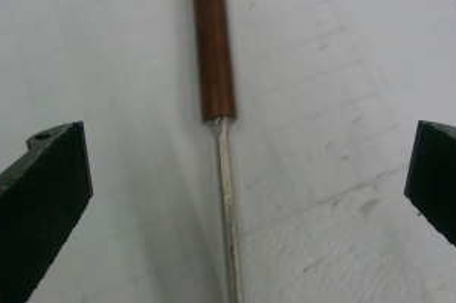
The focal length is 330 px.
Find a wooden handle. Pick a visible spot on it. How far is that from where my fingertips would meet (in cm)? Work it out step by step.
Where the fingertips would meet: at (237, 139), depth ~ 11.2 cm
Wooden handle: at (212, 41), depth ~ 16.5 cm
Ahead = object depth - fingertip depth = 16.5 - 11.2 = 5.3 cm
Right of the fingertips ~ -0.8 cm
Down from the fingertips ~ -4.5 cm
Total distance = sqrt(ahead**2 + right**2 + down**2) = sqrt(5.3**2 + (-0.8)**2 + (-4.5)**2) = 7.0 cm
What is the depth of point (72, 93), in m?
0.165
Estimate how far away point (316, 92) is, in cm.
17.0
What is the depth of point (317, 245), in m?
0.151
